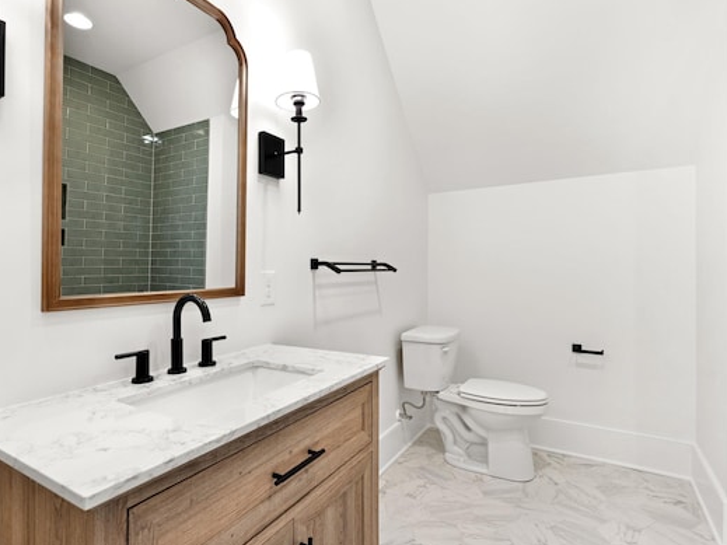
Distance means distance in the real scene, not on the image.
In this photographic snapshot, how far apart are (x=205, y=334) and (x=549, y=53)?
2211mm

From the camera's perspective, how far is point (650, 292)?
8.51 feet

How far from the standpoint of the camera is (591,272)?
2736 mm

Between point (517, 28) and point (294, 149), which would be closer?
point (294, 149)

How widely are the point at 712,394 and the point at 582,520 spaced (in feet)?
2.80

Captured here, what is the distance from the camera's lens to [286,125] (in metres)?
1.69

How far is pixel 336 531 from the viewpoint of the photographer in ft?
3.76

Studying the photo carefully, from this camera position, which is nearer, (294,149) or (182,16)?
(182,16)

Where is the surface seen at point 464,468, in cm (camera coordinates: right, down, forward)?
(56, 111, 247)

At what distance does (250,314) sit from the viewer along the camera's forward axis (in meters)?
1.50

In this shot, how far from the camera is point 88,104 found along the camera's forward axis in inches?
40.1

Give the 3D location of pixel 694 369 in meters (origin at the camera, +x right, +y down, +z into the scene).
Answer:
(1.81, 0.53, 2.50)

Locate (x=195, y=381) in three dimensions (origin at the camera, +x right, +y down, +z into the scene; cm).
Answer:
(-46, 30, 113)

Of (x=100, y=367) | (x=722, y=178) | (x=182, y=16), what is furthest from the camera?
(x=722, y=178)

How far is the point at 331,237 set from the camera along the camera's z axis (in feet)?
6.48

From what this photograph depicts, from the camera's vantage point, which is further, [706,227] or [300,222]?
[706,227]

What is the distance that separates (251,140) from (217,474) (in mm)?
1135

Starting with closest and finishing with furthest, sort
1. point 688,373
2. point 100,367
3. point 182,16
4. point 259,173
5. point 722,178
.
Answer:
point 100,367 → point 182,16 → point 259,173 → point 722,178 → point 688,373

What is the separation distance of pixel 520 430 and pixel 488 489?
36 centimetres

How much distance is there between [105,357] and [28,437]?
340mm

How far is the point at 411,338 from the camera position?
2556mm

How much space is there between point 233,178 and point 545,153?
205cm

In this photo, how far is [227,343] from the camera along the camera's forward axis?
4.57 feet
